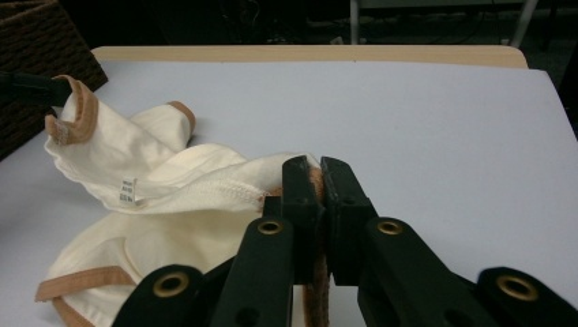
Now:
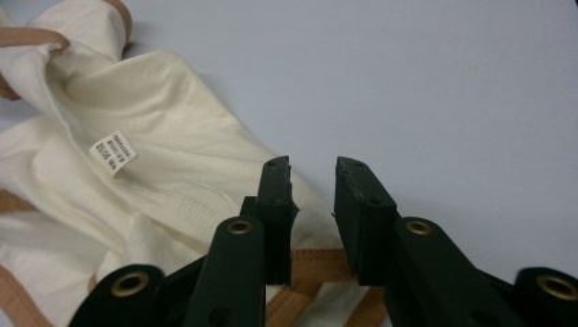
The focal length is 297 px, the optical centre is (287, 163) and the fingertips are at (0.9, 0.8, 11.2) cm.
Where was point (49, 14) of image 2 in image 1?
[137, 118]
